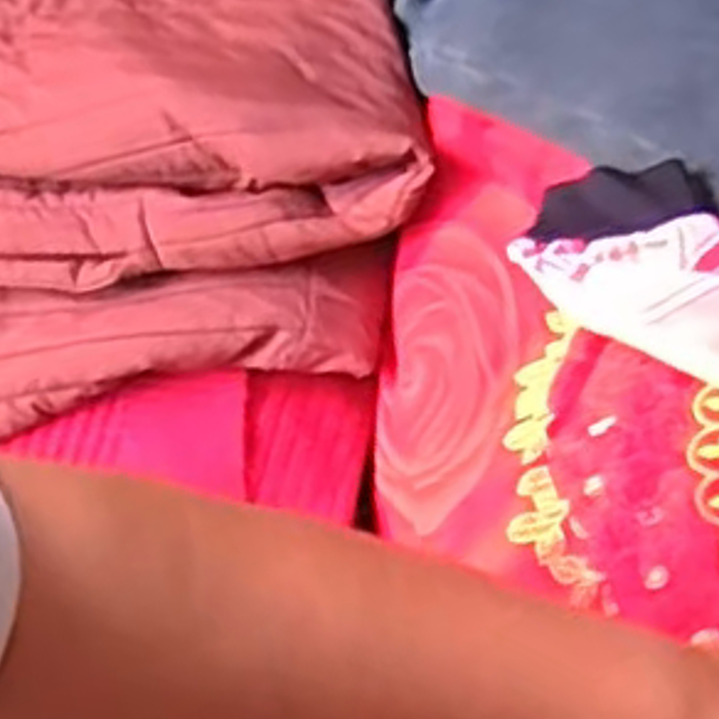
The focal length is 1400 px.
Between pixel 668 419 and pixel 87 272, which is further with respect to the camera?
pixel 87 272

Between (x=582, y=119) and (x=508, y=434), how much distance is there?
0.147m

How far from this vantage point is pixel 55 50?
61.2cm

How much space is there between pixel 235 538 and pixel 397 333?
0.264 metres

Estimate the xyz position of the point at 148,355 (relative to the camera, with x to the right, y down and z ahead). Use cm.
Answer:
(-9.0, -0.2, 60.2)

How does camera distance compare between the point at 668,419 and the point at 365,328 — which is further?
the point at 365,328

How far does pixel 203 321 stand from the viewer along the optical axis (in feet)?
1.993

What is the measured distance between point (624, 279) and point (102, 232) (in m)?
0.221

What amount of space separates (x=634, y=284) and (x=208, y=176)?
187 mm

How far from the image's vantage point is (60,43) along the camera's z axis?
617 millimetres

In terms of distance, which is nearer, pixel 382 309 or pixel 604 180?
pixel 604 180

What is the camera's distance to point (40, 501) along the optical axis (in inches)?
13.89

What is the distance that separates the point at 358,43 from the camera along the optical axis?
2.094 feet

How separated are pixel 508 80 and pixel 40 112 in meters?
0.204

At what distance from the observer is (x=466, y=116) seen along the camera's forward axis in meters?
0.622

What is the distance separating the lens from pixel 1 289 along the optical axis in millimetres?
608

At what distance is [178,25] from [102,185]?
88 millimetres

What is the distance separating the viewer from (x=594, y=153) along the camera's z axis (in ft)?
1.947

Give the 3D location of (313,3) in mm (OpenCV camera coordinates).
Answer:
(-21, -167, 654)

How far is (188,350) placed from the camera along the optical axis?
0.605m

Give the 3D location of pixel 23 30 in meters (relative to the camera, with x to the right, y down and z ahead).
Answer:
(-0.149, -0.146, 0.623)
